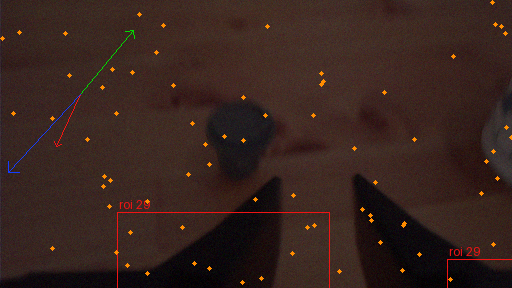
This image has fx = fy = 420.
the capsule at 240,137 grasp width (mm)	33
